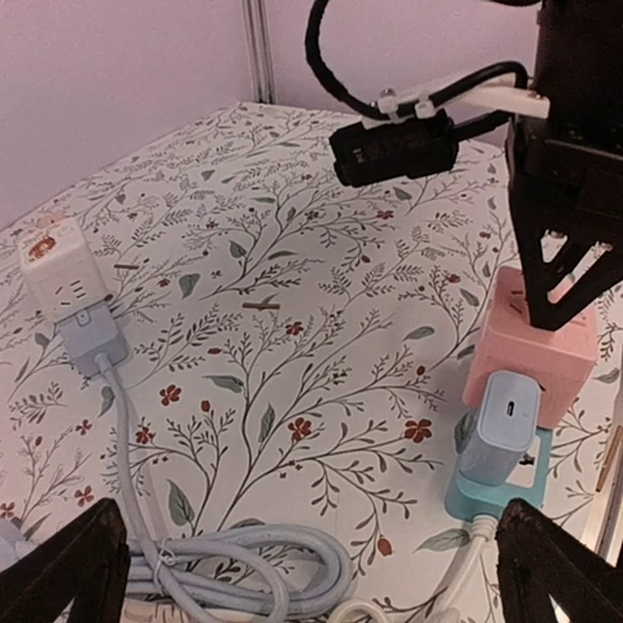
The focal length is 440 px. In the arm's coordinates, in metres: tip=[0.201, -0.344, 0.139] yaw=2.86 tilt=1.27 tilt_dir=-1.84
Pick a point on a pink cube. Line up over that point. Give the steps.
Pink cube: pixel (557, 357)
Going straight down, the gripper lands at: (325, 611)
Error right in the picture ≈ 0.113 m
Error up in the picture ≈ 0.088 m
Picture right, in the arm's axes = (cos(yaw), sin(yaw)) = (cos(2.86), sin(2.86)) = (-0.961, 0.278)
Picture up, in the arm's axes = (-sin(yaw), cos(yaw)) = (-0.278, -0.961)
Move = error right × picture right + error up × picture up = 0.113 × (-0.961, 0.278) + 0.088 × (-0.278, -0.961) = (-0.133, -0.053) m
New position = tip + move = (0.201, -0.344) + (-0.133, -0.053) = (0.068, -0.397) m
Length of the move = √((-0.133)² + (-0.053)²) = 0.143 m
Lined up before moving (within 0.02 m)? 0.143 ≥ 0.02, so no
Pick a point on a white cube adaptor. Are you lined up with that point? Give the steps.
White cube adaptor: pixel (59, 266)
Going straight down, the gripper lands at: (325, 611)
Error right in the picture ≈ -0.190 m
Error up in the picture ≈ 0.201 m
Picture right, in the arm's axes = (cos(yaw), sin(yaw)) = (cos(2.86), sin(2.86)) = (-0.961, 0.278)
Picture up, in the arm's axes = (-sin(yaw), cos(yaw)) = (-0.278, -0.961)
Move = error right × picture right + error up × picture up = -0.190 × (-0.961, 0.278) + 0.201 × (-0.278, -0.961) = (0.127, -0.246) m
New position = tip + move = (0.201, -0.344) + (0.127, -0.246) = (0.328, -0.590) m
Length of the move = √(0.127² + (-0.246)²) = 0.277 m
Lined up (within 0.02 m)? 0.277 ≥ 0.02, so no
